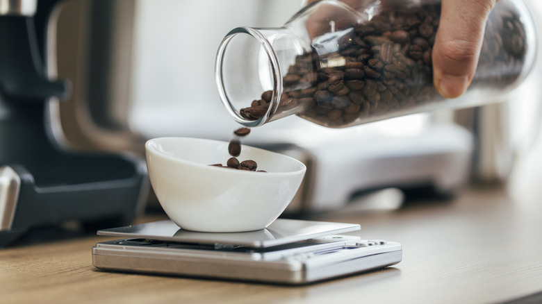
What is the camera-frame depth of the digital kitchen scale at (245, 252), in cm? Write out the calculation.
Opposite edges: (92, 250), (401, 250)
True size across the view: about 17.0 cm
Apparent size = 401 - 92 = 309 px
Focal length: about 1300 px
Depth = focal length * true size / apparent size = 1300 * 17.0 / 309 = 71.5 cm
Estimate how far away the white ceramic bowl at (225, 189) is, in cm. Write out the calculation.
Opposite edges: (146, 160), (304, 176)
True size across the view: about 8.8 cm
Apparent size = sqrt((304 - 146)^2 + (176 - 160)^2) = 159 px
Depth = focal length * true size / apparent size = 1300 * 8.8 / 159 = 71.9 cm
